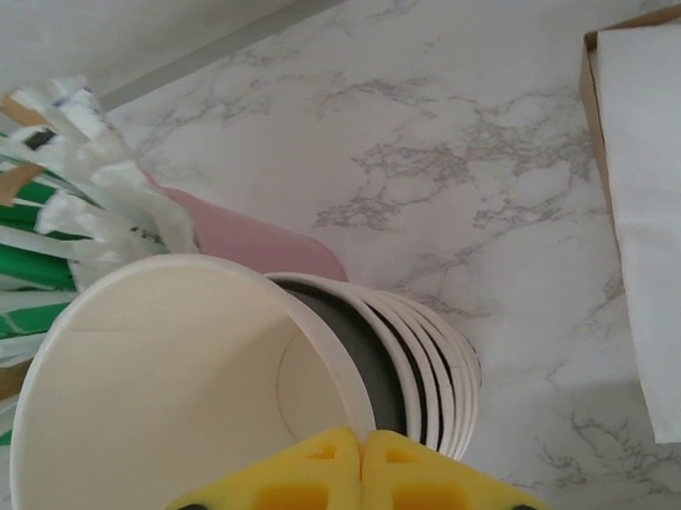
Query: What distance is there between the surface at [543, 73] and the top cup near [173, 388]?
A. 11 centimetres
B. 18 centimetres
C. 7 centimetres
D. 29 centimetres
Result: D.
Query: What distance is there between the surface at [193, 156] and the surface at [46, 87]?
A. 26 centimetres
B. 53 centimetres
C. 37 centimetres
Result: A.
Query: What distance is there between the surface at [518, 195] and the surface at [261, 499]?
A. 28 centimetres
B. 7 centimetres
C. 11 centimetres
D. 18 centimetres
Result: A.
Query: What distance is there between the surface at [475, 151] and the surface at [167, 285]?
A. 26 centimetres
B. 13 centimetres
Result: A.
